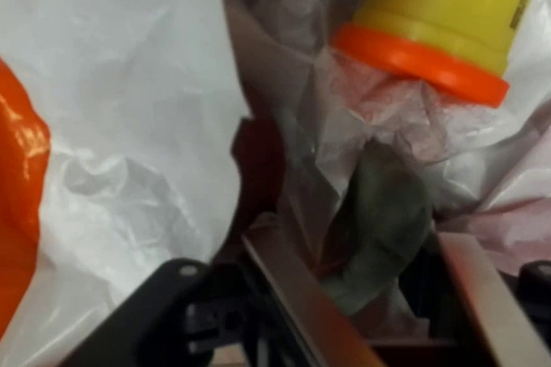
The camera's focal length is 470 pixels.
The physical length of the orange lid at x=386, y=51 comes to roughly 47mm.
